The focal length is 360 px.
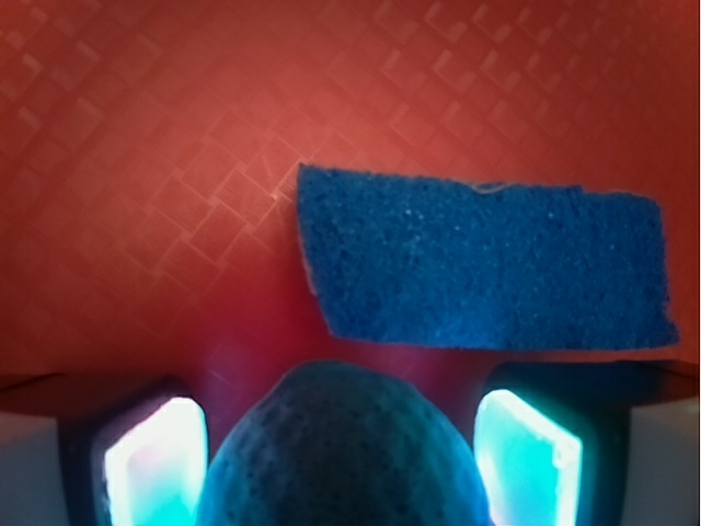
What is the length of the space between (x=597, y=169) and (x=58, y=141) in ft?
0.455

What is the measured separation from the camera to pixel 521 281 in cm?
9.1

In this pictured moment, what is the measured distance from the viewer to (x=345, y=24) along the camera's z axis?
0.287 ft

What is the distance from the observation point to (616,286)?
0.311ft

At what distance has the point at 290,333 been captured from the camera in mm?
89

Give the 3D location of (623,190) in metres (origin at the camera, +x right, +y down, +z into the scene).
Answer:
(0.083, -0.022, 0.097)

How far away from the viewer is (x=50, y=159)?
78 mm

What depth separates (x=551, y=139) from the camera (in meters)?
0.095

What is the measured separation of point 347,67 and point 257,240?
0.159 ft

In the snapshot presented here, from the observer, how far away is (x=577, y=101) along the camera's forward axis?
0.315ft

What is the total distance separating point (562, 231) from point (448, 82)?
0.161 ft

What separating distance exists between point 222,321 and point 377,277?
0.039 meters

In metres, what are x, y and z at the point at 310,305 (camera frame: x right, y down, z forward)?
(-0.006, 0.009, 0.089)

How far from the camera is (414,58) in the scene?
9.0 cm

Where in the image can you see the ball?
[345, 449]
